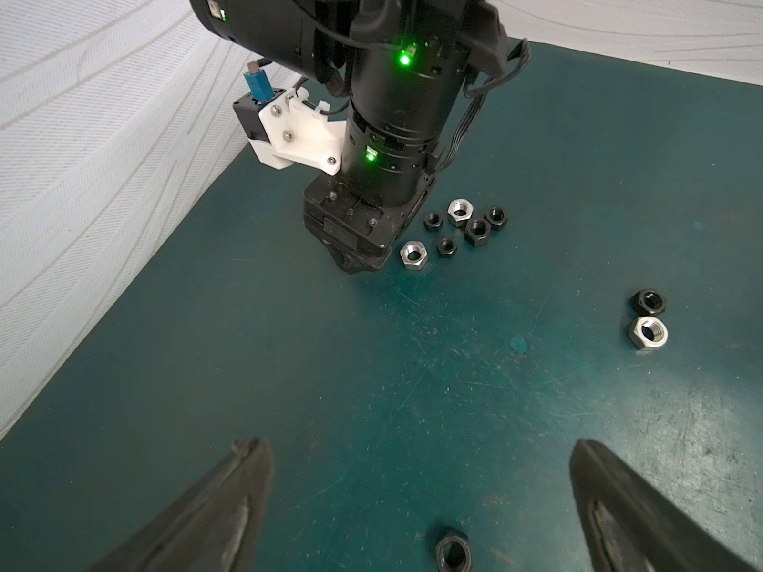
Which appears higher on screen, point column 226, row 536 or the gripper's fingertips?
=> the gripper's fingertips
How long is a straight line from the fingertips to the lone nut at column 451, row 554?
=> 180 mm
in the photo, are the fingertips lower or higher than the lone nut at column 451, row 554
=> higher
